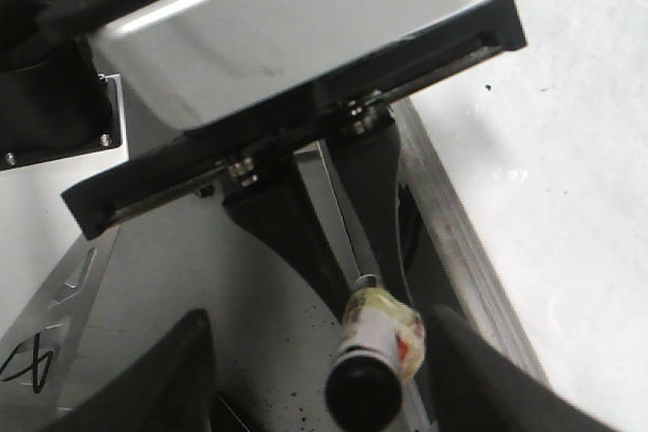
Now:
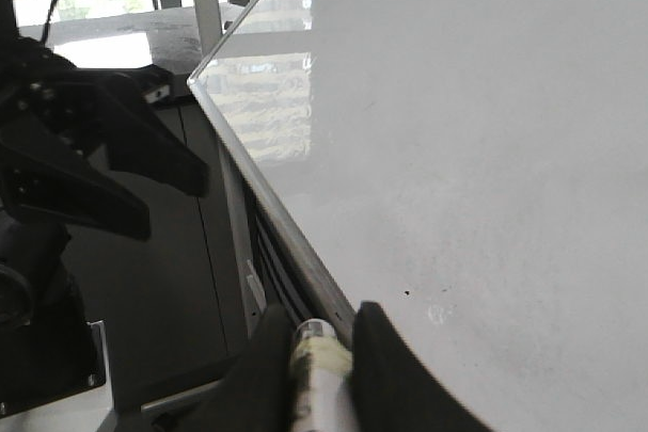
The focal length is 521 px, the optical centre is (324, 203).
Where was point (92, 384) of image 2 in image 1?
[106, 144]
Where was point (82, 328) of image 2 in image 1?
[92, 81]
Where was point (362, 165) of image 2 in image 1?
out of view
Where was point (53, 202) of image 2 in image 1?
moved
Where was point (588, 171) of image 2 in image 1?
out of view
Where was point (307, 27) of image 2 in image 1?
out of view
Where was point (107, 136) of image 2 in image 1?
moved
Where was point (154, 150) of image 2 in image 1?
moved
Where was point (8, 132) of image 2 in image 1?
moved
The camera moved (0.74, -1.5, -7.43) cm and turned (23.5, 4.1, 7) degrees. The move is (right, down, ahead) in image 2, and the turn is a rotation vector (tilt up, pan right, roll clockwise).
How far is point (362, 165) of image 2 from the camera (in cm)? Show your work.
Same point in image 1: out of view, so can't triangulate
Depth ≈ 43.7 cm
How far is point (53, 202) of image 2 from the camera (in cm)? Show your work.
Same point in image 1: it moved, so can't triangulate
Depth ≈ 24.3 cm
